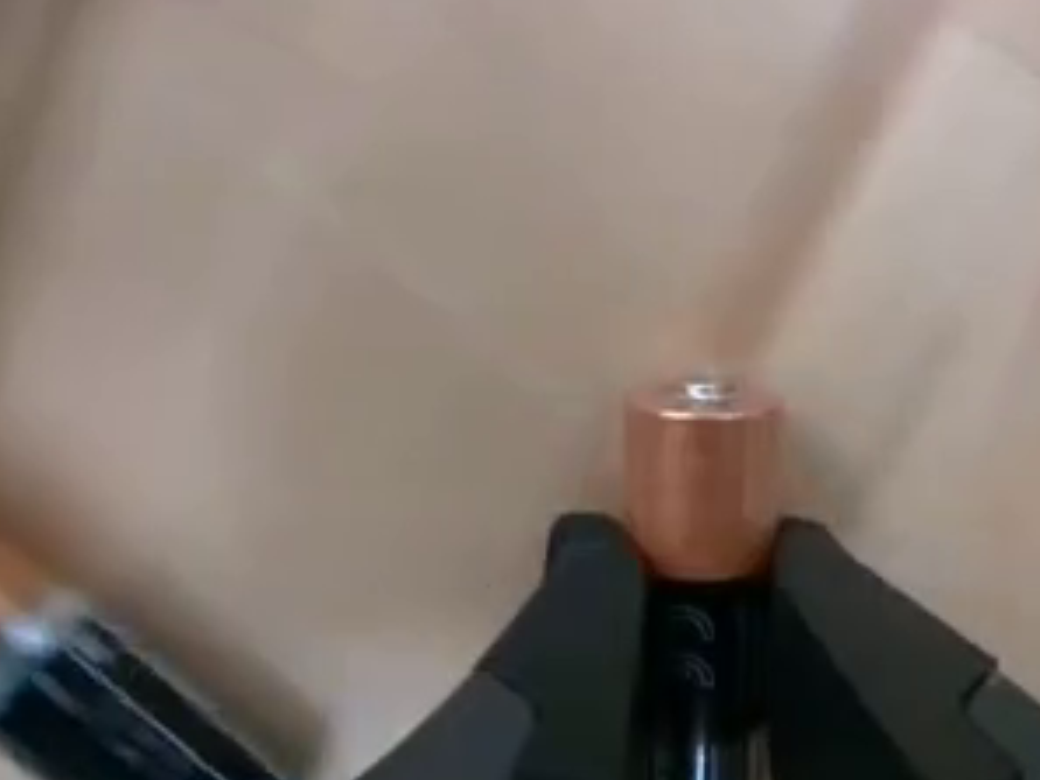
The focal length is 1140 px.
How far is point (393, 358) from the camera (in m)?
0.10
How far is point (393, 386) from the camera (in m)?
0.10
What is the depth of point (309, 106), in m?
0.09
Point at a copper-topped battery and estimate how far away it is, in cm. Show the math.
Pixel: (698, 498)
Edges: (702, 379), (702, 578)
Size in pixels = 578 - 379 = 199 px
Real size ~ 1.7 cm
Distance = focal length * real size / size in pixels = 1140 * 1.7 / 199 = 9.7 cm
